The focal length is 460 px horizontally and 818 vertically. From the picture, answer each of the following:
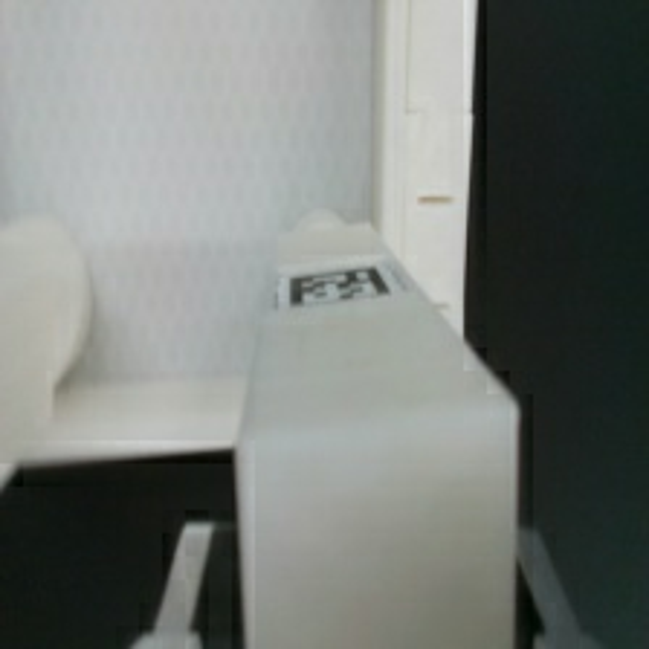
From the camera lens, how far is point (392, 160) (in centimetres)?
14.7

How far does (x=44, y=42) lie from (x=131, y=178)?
0.125 feet

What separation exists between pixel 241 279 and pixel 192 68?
0.152 feet

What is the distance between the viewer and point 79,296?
16.4cm

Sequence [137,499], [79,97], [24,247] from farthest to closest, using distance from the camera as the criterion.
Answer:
[137,499]
[79,97]
[24,247]

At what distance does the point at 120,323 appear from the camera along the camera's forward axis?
0.573 ft

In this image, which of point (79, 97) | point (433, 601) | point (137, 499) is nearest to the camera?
point (433, 601)

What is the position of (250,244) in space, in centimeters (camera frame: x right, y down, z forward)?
(-3.0, -1.6, 17.5)

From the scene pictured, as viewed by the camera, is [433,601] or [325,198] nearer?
[433,601]

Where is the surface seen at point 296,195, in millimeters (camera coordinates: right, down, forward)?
(-12, -26, 173)

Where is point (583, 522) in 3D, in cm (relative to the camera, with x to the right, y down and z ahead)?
(11.1, 5.0, 20.1)

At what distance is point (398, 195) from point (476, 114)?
0.157ft

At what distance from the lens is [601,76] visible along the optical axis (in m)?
0.18

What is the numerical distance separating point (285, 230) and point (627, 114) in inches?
5.34

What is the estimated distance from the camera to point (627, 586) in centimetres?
20.6

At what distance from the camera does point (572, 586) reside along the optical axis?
205 millimetres

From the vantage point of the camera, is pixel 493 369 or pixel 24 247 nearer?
pixel 24 247

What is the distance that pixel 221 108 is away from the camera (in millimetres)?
167

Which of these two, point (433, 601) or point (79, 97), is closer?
point (433, 601)

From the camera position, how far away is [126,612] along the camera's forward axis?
191mm

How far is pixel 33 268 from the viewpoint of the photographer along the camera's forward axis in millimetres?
137

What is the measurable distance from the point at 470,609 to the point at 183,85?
0.463ft

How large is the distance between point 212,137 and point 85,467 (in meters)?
0.09
